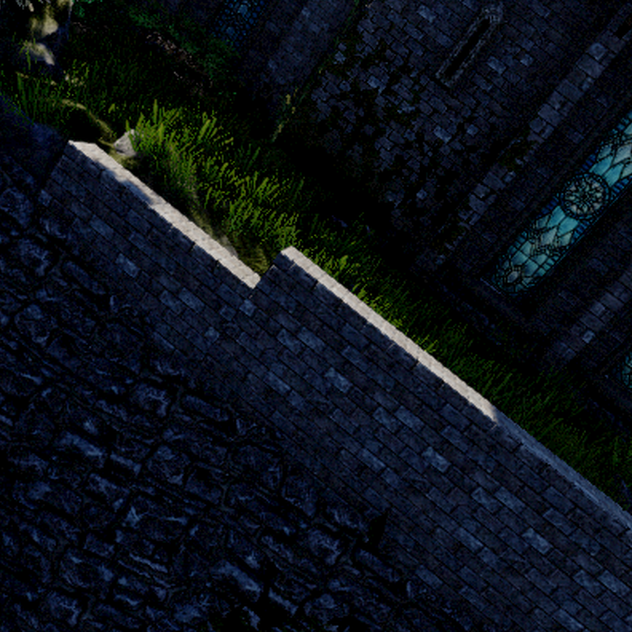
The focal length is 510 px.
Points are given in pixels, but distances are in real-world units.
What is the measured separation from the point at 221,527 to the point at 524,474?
12.7 feet

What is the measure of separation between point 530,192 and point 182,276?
654 centimetres

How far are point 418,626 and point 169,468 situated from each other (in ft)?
12.3

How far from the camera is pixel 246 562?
689cm

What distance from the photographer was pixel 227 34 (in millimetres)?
12865

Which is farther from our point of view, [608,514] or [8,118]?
[8,118]

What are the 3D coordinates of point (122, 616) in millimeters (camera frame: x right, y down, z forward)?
(-2572, 3969, 7173)

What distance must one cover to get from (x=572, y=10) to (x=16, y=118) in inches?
359

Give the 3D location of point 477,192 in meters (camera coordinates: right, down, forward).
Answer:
(2.99, -2.30, 9.22)

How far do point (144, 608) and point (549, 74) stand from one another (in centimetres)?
1063

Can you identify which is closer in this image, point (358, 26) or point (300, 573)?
point (300, 573)

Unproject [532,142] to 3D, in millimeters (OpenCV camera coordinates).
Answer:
(3849, -3094, 8800)

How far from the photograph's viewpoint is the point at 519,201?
9.31m

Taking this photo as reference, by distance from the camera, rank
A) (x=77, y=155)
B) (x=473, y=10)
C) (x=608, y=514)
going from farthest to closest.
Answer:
(x=473, y=10) → (x=77, y=155) → (x=608, y=514)

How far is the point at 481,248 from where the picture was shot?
31.8ft

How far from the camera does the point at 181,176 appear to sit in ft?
23.9

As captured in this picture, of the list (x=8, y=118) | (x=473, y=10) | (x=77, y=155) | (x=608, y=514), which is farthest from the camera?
(x=473, y=10)

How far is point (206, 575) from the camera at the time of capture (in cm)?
700

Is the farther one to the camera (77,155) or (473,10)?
(473,10)

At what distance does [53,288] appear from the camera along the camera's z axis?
22.1 feet

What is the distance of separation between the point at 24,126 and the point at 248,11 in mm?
8167

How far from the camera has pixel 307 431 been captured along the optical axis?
21.5ft

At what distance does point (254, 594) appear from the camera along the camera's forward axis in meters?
6.94
